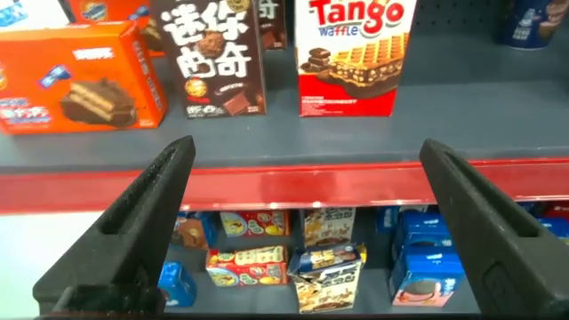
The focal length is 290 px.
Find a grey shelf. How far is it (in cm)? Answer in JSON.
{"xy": [462, 116], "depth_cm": 28.8}
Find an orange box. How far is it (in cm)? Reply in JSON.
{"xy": [76, 79], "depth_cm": 26.2}
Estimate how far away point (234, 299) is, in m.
0.550
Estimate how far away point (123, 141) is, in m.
0.285
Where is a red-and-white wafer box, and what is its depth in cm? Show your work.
Pixel: (351, 58)
Edges: (296, 58), (404, 58)
Apparent size = 404 - 296 = 108 px
Actual size ≈ 9.6 cm
Depth = focal length × actual size / apparent size = 290 × 9.6 / 108 = 25.8 cm
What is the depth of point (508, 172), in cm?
24.8
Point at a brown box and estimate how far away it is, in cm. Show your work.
Pixel: (219, 58)
Edges: (167, 59), (262, 54)
Apparent size = √((262 - 167)² + (59 - 54)²) = 95 px
Actual size ≈ 8.9 cm
Depth = focal length × actual size / apparent size = 290 × 8.9 / 95 = 27.2 cm
